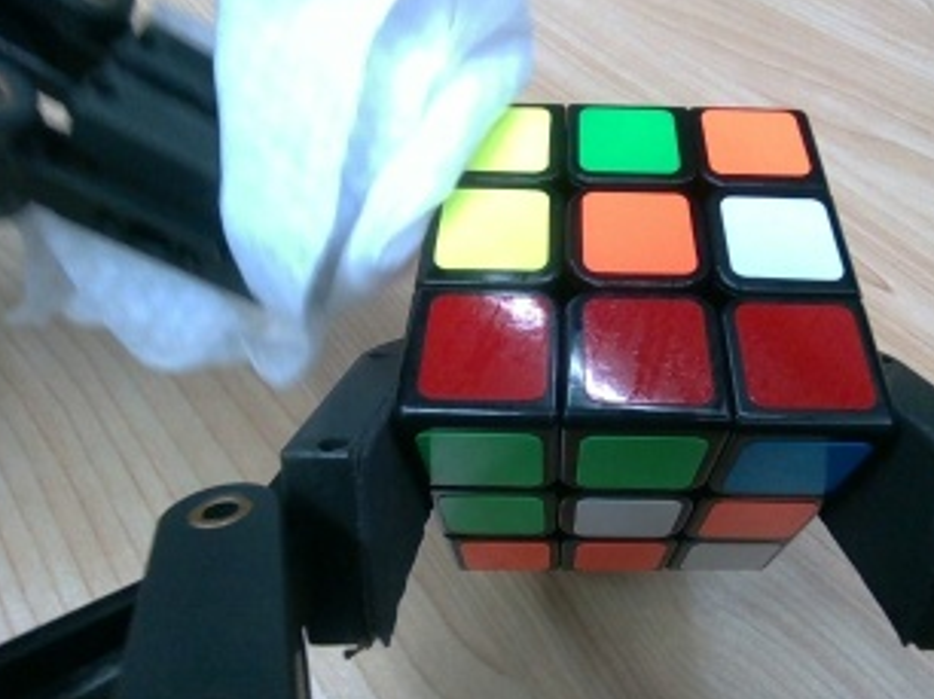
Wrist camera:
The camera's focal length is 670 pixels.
* **the puzzle cube breadth:** 2.0 inches
* **the white paper wipe seen at (x=367, y=77) → the puzzle cube seen at (x=642, y=401) length:** 2.1 inches
* **camera-to-white paper wipe distance:** 3.3 inches
